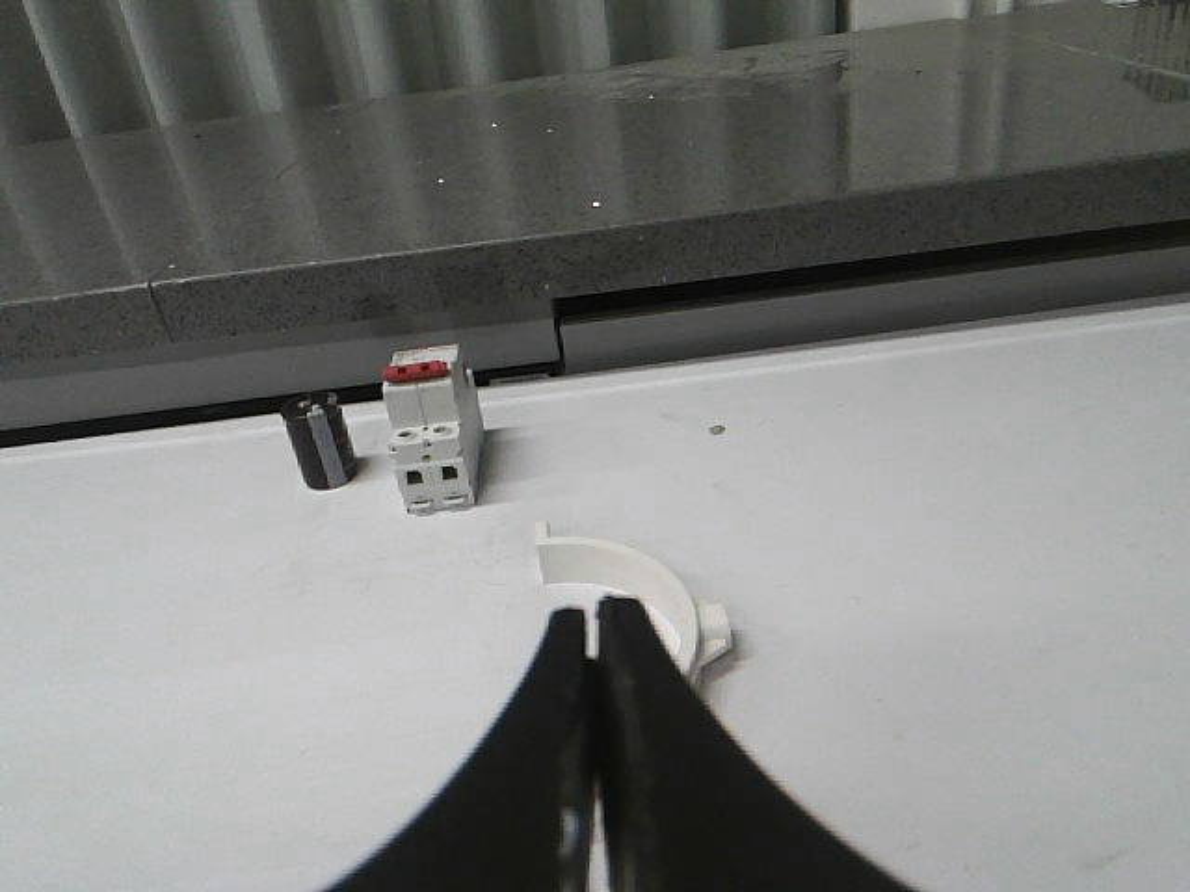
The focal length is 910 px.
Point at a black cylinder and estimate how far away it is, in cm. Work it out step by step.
Position in the image: (311, 417)
Edges: (305, 394), (336, 486)
Apparent size = √((336 - 305)² + (486 - 394)²) = 97 px
Real size ≈ 5.1 cm
Distance from the camera = focal length × real size / apparent size = 910 × 5.1 / 97 = 47.8 cm
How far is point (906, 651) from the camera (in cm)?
34.2
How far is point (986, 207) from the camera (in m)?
0.513
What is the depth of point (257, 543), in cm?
45.9
